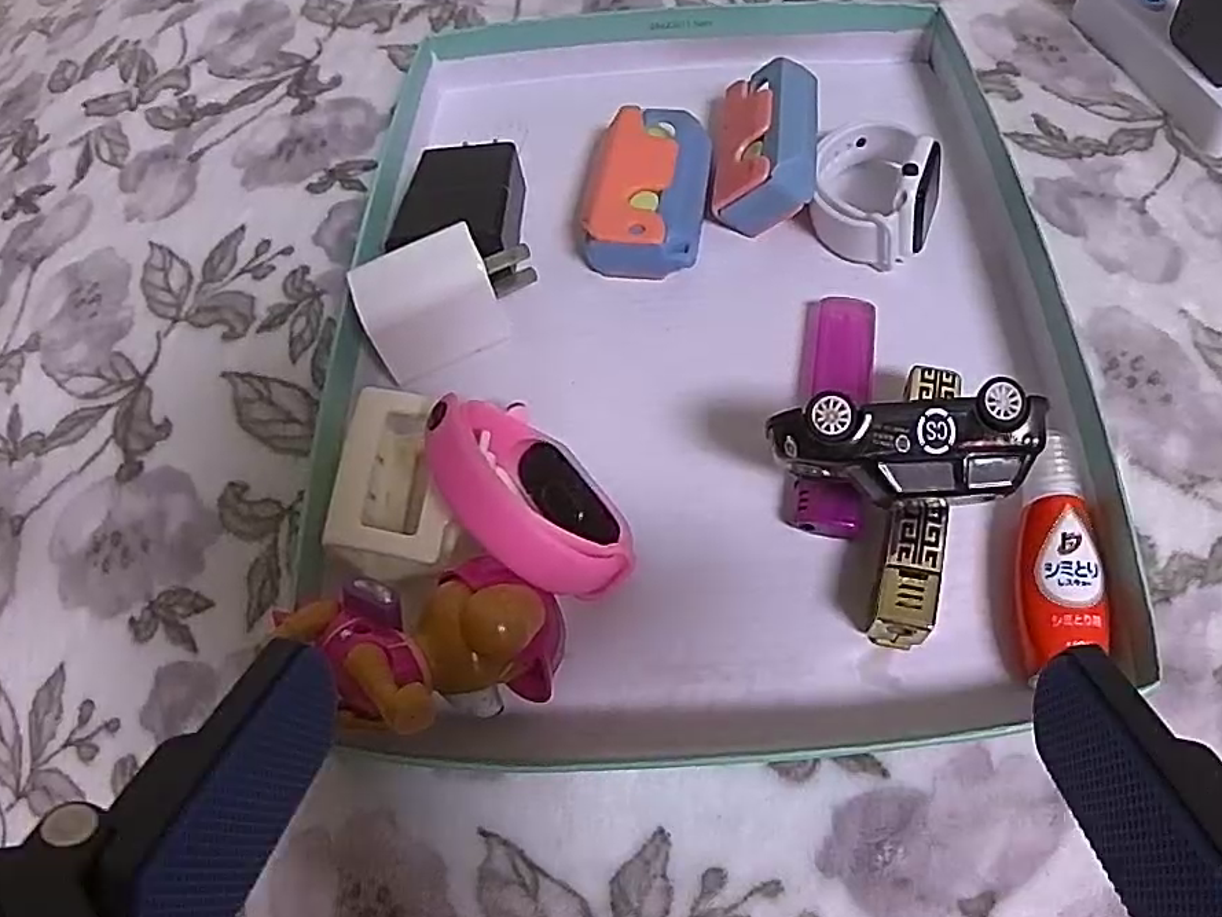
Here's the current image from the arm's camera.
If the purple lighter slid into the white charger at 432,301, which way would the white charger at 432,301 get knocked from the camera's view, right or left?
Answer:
left
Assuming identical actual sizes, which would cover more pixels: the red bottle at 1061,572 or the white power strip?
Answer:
the red bottle
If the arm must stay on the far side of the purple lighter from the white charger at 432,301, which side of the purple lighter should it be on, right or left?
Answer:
right
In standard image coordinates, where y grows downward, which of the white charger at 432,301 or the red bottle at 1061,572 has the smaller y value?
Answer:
the white charger
